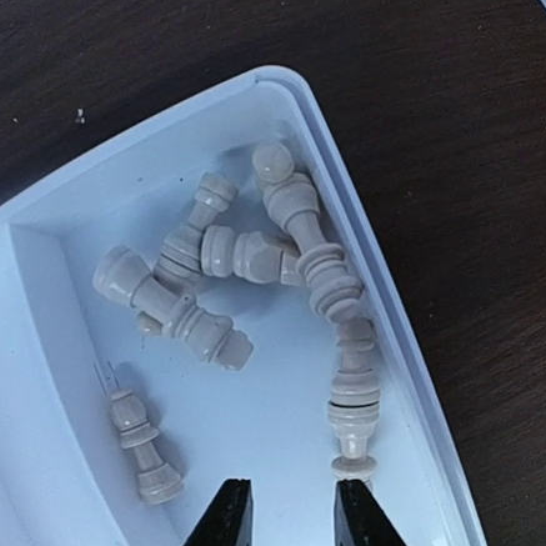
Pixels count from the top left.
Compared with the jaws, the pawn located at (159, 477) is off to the left.
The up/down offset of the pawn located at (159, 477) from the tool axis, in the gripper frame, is 30 millimeters down.
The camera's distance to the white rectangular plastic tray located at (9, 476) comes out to 149 millimeters.
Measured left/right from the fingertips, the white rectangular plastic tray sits 128 millimeters left.
